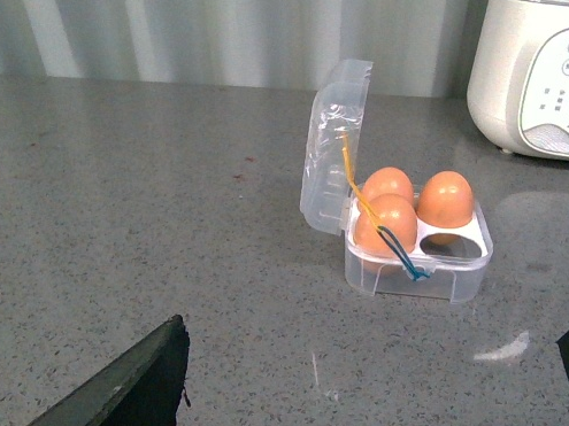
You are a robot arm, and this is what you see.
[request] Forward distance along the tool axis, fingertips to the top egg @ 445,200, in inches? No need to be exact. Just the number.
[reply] 9
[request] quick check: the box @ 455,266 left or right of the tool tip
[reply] right
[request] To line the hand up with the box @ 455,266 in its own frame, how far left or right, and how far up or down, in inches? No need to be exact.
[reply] right by 3; down by 4
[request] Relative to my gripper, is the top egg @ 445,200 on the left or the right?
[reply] right
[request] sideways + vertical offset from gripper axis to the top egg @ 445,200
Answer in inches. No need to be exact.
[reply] right by 3; down by 3
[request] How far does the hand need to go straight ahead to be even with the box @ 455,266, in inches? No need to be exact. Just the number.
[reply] 7
